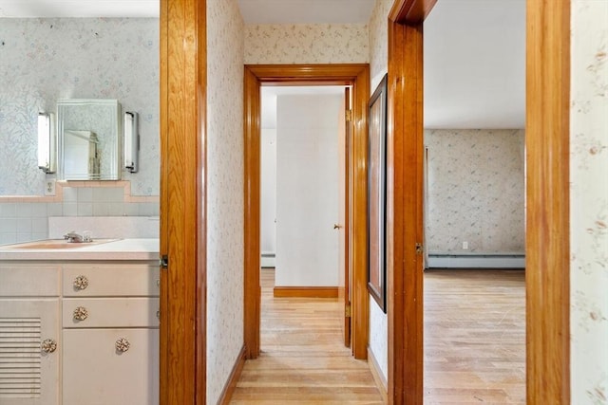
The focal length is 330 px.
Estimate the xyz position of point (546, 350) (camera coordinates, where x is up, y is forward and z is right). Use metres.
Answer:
(-0.26, 0.59, 0.43)

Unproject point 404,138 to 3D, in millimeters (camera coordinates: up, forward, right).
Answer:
(312, 1617, 484)

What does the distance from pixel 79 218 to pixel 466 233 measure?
580 cm

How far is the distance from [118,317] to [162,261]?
463 millimetres

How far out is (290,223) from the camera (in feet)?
13.3

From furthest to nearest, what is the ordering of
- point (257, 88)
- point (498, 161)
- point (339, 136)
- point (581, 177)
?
point (498, 161), point (339, 136), point (257, 88), point (581, 177)

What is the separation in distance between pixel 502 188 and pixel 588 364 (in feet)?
20.3

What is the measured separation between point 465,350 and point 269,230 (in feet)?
12.0

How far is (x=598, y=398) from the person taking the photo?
522 mm

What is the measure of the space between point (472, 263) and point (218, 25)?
568 cm

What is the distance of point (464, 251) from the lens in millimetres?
5934

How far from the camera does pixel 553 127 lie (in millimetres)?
574

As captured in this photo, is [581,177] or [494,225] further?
[494,225]

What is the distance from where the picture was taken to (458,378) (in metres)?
2.23

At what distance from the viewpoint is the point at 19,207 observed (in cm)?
208

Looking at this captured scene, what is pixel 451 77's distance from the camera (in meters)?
3.69

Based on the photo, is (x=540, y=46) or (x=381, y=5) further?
(x=381, y=5)

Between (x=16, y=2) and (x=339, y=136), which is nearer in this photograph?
(x=16, y=2)

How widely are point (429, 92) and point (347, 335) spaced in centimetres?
313

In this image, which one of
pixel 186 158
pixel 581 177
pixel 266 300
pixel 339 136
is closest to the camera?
pixel 581 177

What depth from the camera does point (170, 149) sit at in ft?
4.06

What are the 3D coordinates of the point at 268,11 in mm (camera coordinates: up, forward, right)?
(1297, 2273, -242)

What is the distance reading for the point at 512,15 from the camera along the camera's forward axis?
2.40 metres
